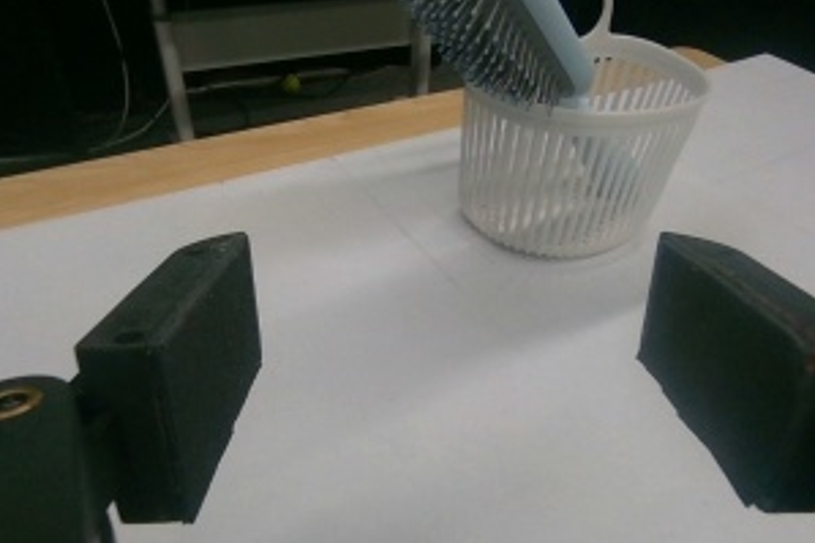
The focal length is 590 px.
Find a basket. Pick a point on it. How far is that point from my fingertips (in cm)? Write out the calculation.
Where the fingertips would meet: pixel (449, 285), depth ~ 10.8 cm
Basket: pixel (565, 165), depth ~ 30.2 cm
Ahead = object depth - fingertip depth = 30.2 - 10.8 = 19.4 cm
Right of the fingertips ~ 6.8 cm
Down from the fingertips ~ -7.0 cm
Distance = sqrt(ahead**2 + right**2 + down**2) = sqrt(19.4**2 + 6.8**2 + (-7.0)**2) = 21.7 cm
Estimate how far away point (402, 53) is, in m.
2.126
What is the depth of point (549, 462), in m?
0.249
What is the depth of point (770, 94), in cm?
57.0
